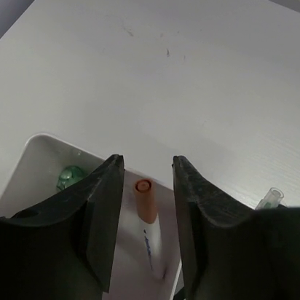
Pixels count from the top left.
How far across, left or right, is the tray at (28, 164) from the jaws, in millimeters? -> 62 millimeters to the left.
